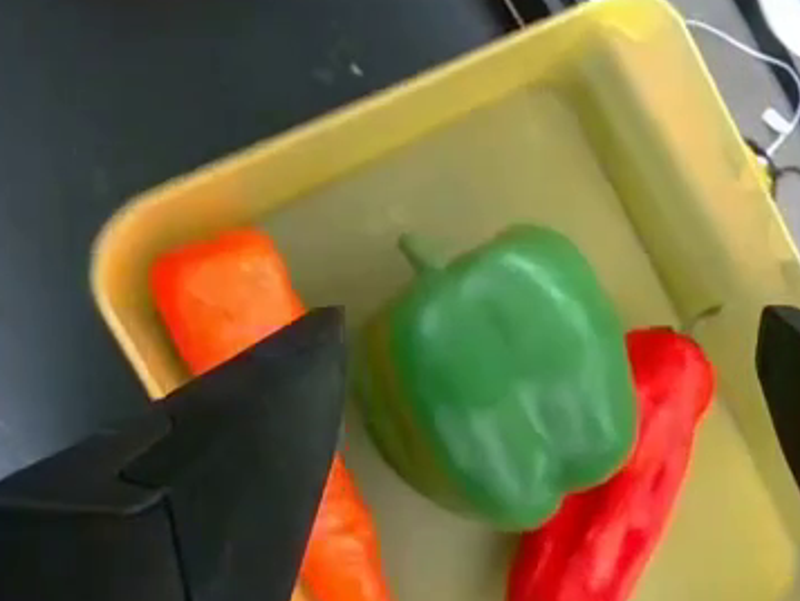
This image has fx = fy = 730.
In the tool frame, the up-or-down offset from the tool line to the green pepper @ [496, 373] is 1.8 inches down.
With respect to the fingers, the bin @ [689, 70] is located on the right.
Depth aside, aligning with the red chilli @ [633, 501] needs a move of 1.3 inches right and 4.5 inches down.
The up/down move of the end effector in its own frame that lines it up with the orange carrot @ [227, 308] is 1.3 inches down.
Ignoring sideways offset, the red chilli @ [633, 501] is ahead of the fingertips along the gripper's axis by 3.8 inches.
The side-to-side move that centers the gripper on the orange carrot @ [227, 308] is 3.3 inches left.
